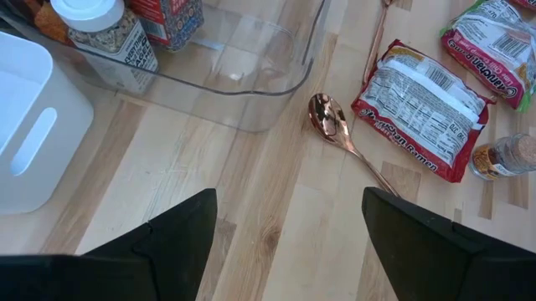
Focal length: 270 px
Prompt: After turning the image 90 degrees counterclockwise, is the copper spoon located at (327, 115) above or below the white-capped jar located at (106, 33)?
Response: above

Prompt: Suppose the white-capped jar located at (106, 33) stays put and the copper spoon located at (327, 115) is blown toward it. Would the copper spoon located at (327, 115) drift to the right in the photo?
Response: no

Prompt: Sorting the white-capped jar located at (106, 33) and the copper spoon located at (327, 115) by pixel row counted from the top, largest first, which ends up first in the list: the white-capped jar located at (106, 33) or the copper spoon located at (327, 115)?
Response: the copper spoon

